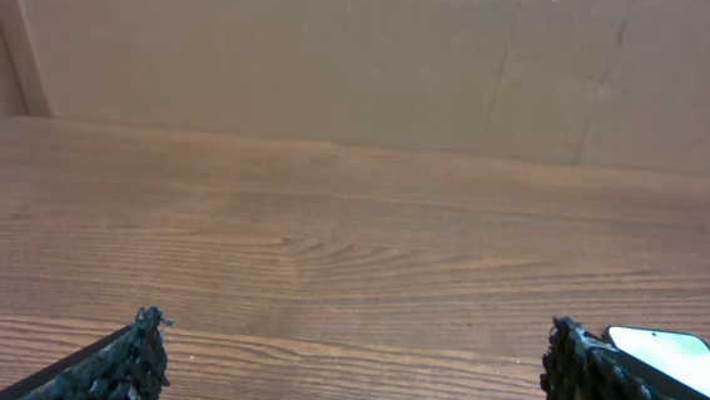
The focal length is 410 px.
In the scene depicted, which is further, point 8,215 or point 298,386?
point 8,215

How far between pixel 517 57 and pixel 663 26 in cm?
18.7

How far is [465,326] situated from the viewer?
0.32 meters

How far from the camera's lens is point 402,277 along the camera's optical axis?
1.214ft

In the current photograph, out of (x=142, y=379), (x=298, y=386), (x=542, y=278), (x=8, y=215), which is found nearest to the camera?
(x=142, y=379)

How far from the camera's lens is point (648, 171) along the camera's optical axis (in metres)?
0.61

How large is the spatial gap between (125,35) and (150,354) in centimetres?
61.5

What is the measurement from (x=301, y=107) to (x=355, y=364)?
0.41 metres

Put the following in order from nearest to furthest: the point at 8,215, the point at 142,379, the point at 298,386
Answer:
the point at 142,379 < the point at 298,386 < the point at 8,215

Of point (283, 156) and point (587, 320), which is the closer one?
point (587, 320)

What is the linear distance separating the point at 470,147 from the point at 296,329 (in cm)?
41.6

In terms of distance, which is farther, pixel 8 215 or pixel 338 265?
pixel 8 215

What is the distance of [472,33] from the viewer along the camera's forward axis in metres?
0.54

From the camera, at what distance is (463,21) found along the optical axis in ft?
1.75

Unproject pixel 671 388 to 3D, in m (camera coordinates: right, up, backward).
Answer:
(0.051, -0.030, -0.064)

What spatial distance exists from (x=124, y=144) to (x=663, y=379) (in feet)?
2.10

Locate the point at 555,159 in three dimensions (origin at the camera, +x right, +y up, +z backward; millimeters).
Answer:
(307, 61, -616)

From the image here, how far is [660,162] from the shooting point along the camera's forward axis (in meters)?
0.61

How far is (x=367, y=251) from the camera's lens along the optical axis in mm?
400

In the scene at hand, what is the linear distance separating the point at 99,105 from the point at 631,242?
2.445 ft

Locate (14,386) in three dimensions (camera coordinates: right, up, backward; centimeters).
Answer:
(-5.3, -2.9, -6.4)

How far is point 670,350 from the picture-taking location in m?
0.30

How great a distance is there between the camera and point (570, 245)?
42.9cm
